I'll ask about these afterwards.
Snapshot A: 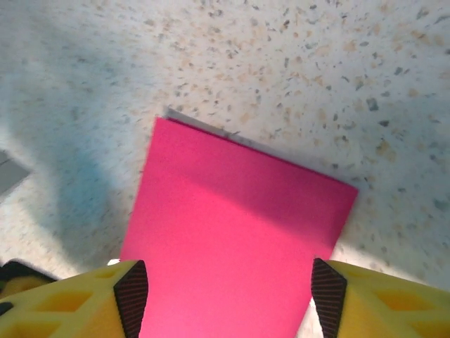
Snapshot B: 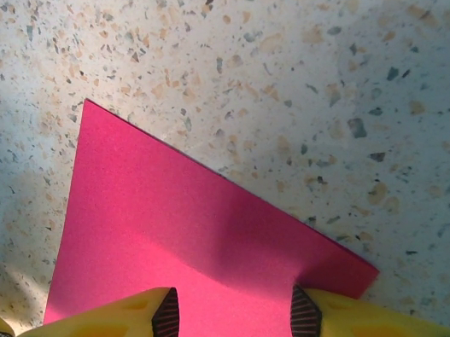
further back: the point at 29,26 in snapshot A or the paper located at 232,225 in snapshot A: point at 29,26 in snapshot A
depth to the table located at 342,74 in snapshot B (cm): 7.1
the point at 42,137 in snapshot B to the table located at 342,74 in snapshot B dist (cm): 9.9
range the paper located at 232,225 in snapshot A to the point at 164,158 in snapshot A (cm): 4.8
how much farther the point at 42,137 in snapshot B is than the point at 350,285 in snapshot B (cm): 3.4
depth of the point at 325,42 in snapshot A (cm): 10.0
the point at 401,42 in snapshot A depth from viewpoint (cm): 8.9
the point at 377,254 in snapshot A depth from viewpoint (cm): 10.1
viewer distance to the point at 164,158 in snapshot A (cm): 14.0
